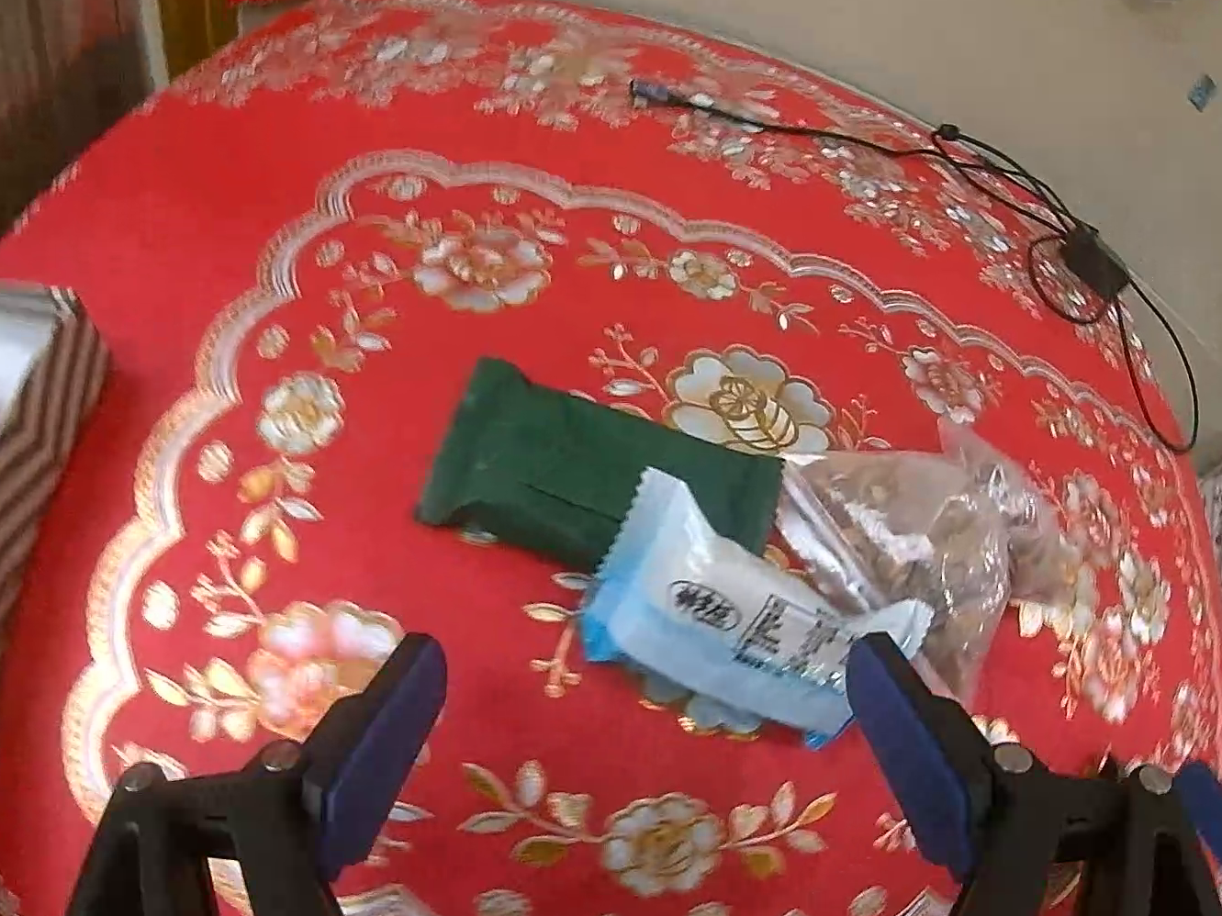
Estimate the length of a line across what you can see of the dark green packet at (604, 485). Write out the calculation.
True span ≈ 4.6 cm
Opposite edges: (575, 568), (630, 415)
Span in pixels = sqrt((630 - 575)^2 + (568 - 415)^2) = 163 px
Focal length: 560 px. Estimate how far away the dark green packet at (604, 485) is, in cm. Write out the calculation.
Depth = focal length * true span / span in pixels = 560 * 4.6 / 163 = 15.8 cm
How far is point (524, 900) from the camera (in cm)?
10.6
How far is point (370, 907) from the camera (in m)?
0.095
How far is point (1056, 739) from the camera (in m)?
0.162
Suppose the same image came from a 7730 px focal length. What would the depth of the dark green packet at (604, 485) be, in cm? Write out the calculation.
Depth = focal length * true span / span in pixels = 7730 * 4.6 / 163 = 218.1 cm
